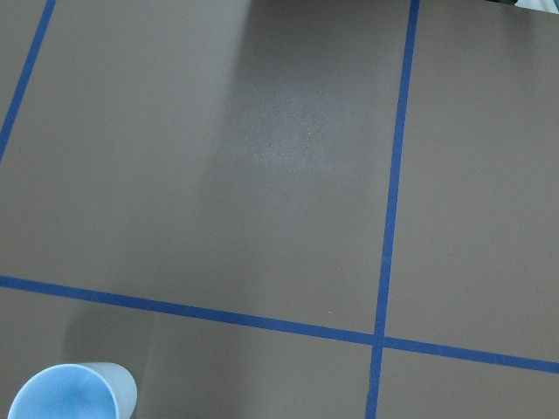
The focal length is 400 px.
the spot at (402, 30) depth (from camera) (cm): 45.7
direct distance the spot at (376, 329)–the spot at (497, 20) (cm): 38.1
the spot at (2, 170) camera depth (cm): 39.8
